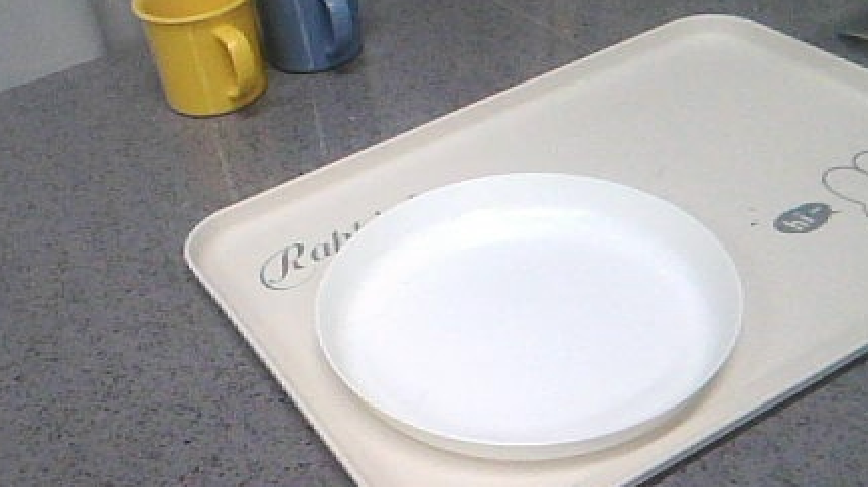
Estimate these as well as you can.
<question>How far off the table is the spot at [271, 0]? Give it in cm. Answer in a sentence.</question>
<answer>Its height is 5.0 cm.</answer>
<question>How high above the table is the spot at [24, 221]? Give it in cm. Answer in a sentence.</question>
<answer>It's 0.0 cm up.</answer>
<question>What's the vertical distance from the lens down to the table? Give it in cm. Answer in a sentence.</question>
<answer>The camera is at 29.8 cm.</answer>
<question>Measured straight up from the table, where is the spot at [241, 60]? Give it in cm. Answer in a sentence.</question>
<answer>It's 3.8 cm up.</answer>
